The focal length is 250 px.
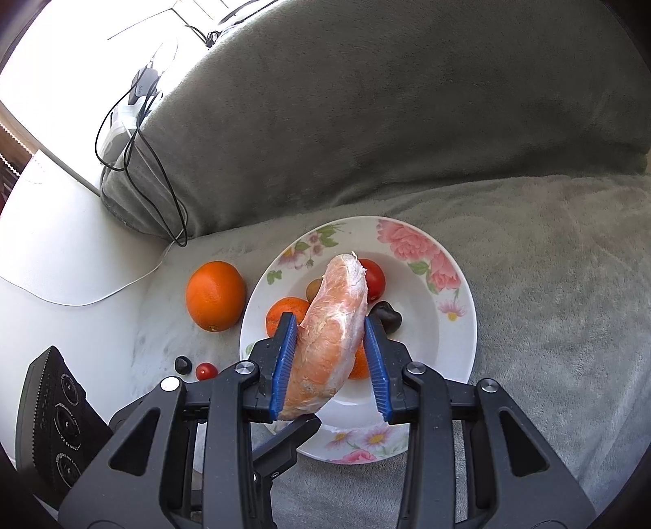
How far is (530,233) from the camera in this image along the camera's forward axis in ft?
0.469

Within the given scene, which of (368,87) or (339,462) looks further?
(368,87)

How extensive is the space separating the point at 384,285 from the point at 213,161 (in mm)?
219

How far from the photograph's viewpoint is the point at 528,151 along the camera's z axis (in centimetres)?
15.1

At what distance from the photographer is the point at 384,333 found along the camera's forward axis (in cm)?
10.0

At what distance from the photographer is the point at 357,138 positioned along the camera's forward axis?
0.651 ft

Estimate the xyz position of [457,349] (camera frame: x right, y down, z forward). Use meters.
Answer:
(0.074, 0.052, 0.121)

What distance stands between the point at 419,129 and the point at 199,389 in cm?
21.9

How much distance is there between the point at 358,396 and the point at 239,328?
147 millimetres

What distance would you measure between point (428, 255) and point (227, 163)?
0.220 m

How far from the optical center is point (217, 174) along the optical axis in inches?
10.31

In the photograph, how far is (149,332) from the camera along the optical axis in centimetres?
34.9

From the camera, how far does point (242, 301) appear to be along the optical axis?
24.0 cm

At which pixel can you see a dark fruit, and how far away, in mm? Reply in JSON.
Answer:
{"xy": [387, 315], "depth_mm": 158}

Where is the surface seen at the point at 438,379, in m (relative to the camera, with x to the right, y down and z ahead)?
(0.036, 0.040, 0.070)

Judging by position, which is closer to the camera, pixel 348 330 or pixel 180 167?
pixel 348 330

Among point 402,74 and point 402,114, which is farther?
point 402,114

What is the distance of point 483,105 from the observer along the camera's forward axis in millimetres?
137
